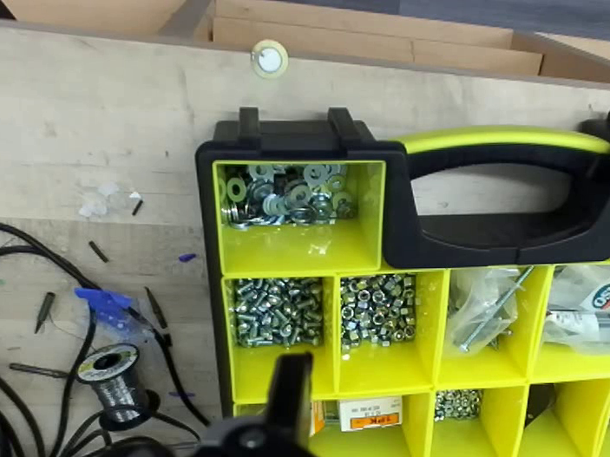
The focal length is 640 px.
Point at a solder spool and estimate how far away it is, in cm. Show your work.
Pixel: (107, 369)
Endpoints: (101, 348), (133, 427)
Span in pixels = √((133 - 101)² + (427 - 348)²) = 85 px
Physical span ≈ 7.4 cm
Distance = focal length · physical span / span in pixels = 640 · 7.4 / 85 = 55.7 cm
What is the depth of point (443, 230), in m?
0.490
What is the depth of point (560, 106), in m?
0.514
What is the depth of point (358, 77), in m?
0.480
